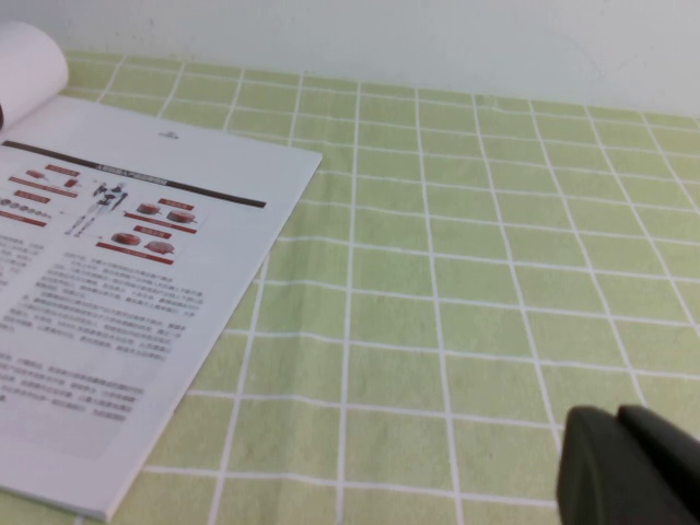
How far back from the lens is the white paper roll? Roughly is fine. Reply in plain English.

Roughly 453 millimeters.

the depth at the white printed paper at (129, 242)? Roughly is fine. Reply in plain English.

About 372 millimeters.

